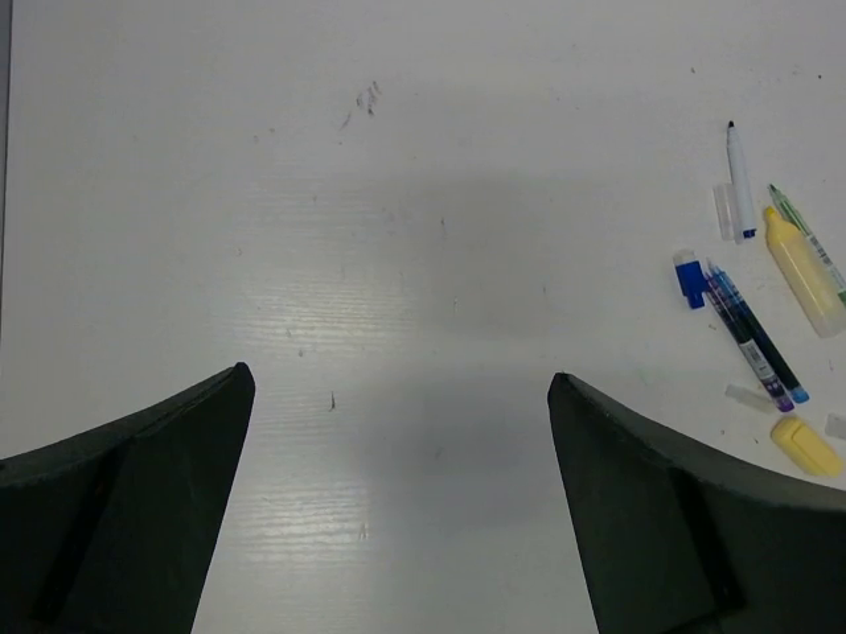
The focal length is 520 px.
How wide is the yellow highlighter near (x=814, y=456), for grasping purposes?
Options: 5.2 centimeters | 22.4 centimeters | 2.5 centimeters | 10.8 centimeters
2.5 centimeters
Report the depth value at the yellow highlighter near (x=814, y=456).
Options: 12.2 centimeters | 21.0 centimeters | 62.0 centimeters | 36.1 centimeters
36.1 centimeters
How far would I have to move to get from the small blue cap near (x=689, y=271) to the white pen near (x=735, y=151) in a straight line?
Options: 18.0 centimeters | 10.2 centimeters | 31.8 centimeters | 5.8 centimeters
10.2 centimeters
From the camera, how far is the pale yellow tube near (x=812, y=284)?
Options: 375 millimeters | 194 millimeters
375 millimeters
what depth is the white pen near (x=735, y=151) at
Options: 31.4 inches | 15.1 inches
15.1 inches
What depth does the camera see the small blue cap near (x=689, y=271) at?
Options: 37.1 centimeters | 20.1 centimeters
37.1 centimeters
